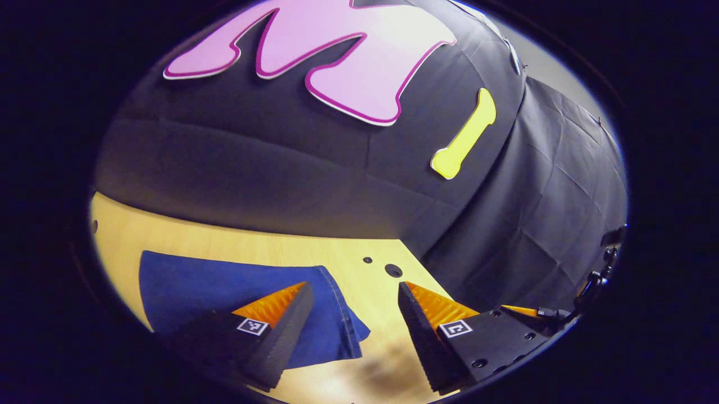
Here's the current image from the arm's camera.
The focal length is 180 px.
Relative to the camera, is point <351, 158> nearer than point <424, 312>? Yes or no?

no

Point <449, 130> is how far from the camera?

34.3 cm

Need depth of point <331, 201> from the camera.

37.7 cm

